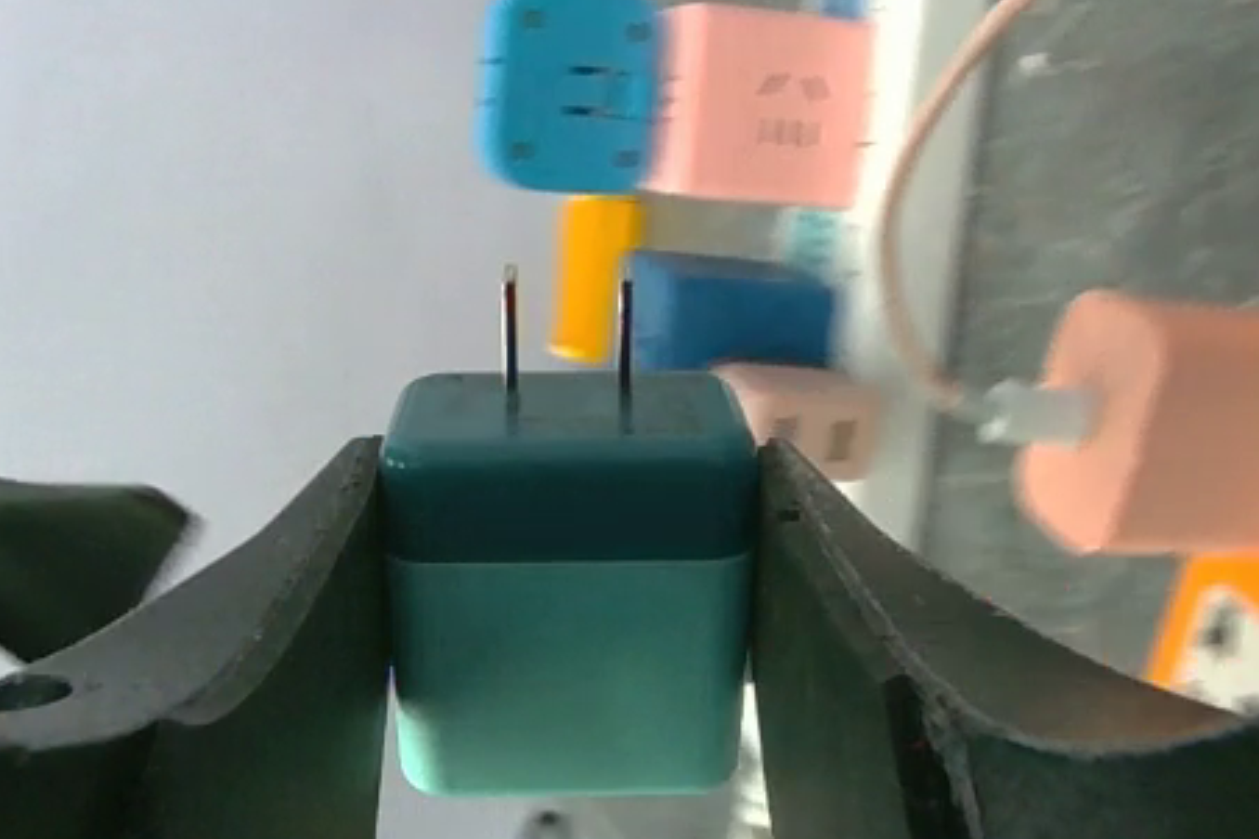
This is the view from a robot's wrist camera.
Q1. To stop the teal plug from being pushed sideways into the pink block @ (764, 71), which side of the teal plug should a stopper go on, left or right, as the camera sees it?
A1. Right

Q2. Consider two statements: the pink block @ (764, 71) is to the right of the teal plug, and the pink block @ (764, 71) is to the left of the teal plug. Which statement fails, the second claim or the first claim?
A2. The second claim

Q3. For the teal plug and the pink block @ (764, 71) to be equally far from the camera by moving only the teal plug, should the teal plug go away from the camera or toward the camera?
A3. Away from the camera

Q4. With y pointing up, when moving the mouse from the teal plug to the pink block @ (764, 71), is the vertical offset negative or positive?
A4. Positive

